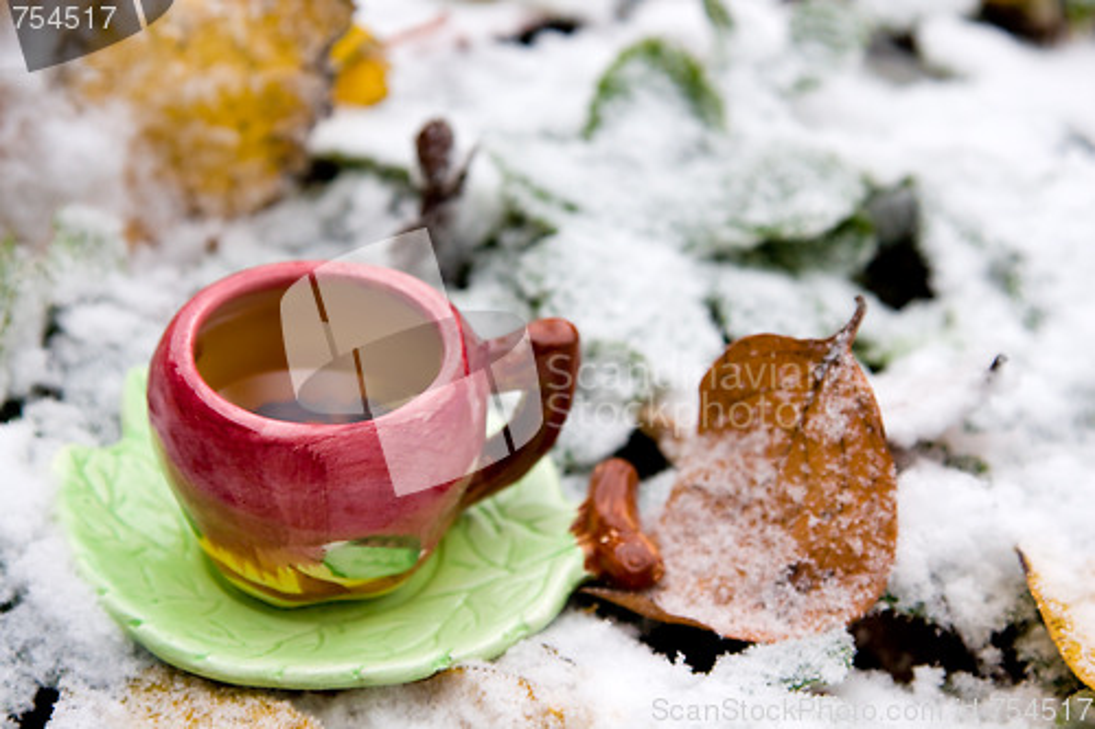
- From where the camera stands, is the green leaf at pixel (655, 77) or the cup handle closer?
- I'd say the cup handle.
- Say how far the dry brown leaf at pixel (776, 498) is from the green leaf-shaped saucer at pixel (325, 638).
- 113 millimeters or so.
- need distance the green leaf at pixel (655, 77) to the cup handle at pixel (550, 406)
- About 186 millimeters apart.
